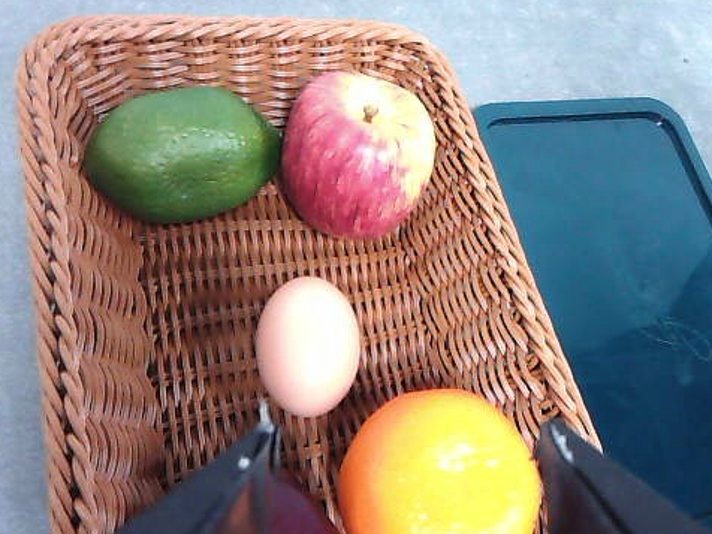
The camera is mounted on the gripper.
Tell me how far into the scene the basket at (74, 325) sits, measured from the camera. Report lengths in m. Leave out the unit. 0.252
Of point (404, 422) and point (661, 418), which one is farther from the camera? point (661, 418)
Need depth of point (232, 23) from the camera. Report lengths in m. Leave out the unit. 0.331
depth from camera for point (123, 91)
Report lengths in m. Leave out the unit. 0.333
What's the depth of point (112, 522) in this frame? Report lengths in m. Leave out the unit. 0.235
